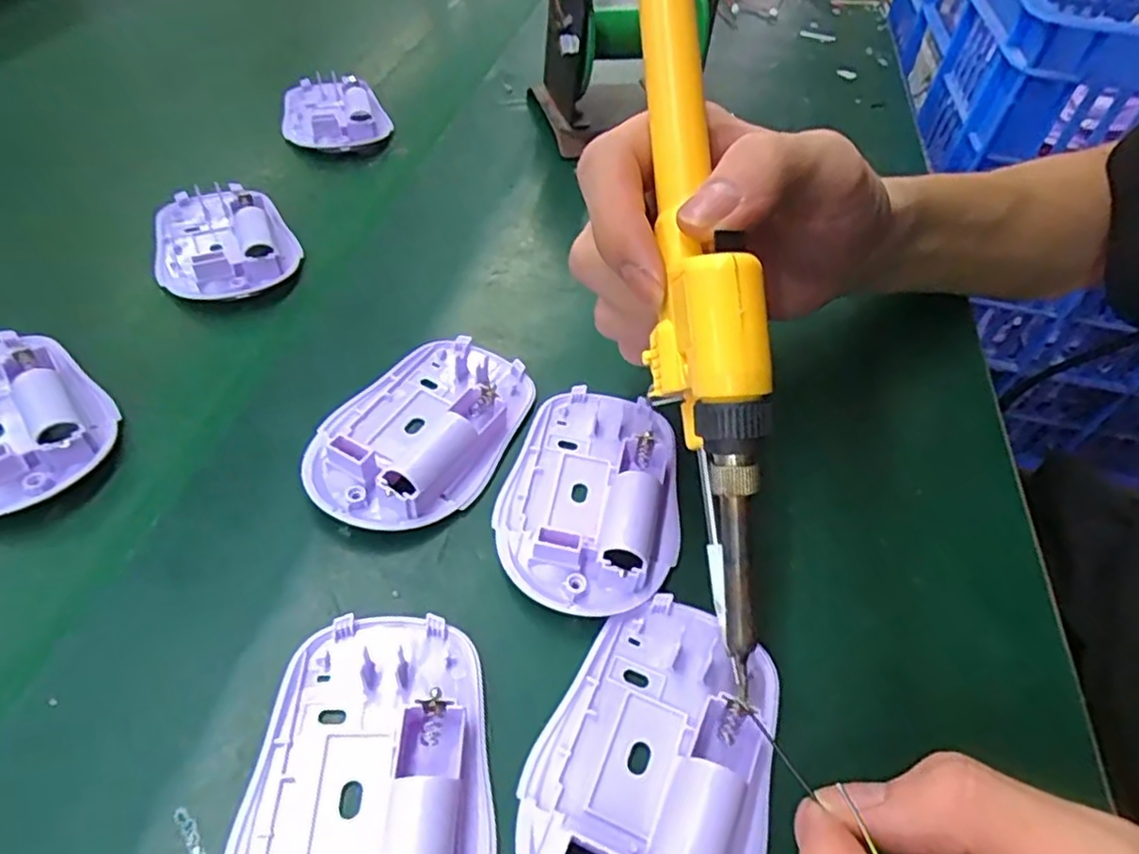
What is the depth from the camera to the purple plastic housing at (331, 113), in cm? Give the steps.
Edge pixels: (281, 120), (392, 121)
Real span across the line of sight: about 6.9 cm
Span in the image = sqrt((392 - 281)^2 + (121 - 120)^2) = 111 px
Focal length: about 680 px
Depth = focal length * real span / span in the image = 680 * 6.9 / 111 = 42.3 cm
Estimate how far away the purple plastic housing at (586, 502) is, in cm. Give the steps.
Edge pixels: (585, 385), (585, 616)
Real span across the line of sight: about 8.1 cm
Span in the image = 616 - 385 = 231 px
Depth = focal length * real span / span in the image = 680 * 8.1 / 231 = 23.8 cm
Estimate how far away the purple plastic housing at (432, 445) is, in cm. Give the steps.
Edge pixels: (326, 514), (523, 363)
Real span across the line of sight: about 9.1 cm
Span in the image = sqrt((523 - 326)^2 + (514 - 363)^2) = 248 px
Depth = focal length * real span / span in the image = 680 * 9.1 / 248 = 25.0 cm
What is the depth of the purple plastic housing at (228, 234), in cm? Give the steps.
Edge pixels: (154, 251), (304, 251)
Real span across the line of sight: about 7.0 cm
Span in the image = 304 - 154 = 150 px
Depth = focal length * real span / span in the image = 680 * 7.0 / 150 = 31.7 cm
